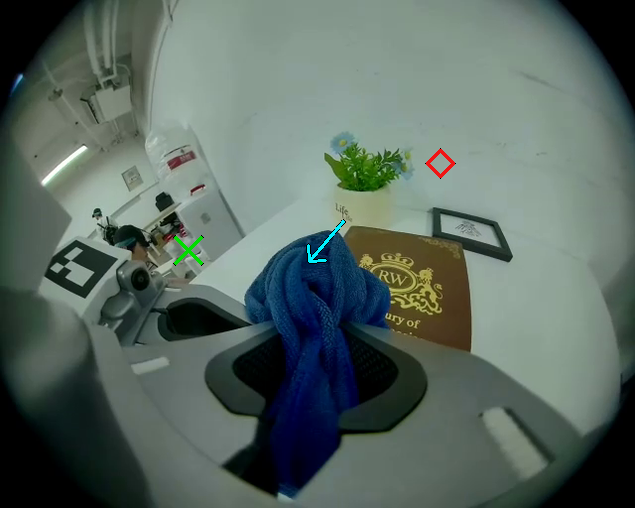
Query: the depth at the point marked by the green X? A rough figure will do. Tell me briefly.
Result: Its depth is about 1310 mm.
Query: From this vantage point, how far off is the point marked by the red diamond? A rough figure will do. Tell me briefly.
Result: 212 mm from the camera.
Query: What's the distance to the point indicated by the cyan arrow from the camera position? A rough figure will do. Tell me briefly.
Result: The point indicated by the cyan arrow sits about 80 mm away.
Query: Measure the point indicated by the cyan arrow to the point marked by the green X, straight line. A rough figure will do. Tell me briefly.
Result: About 1870 mm apart.
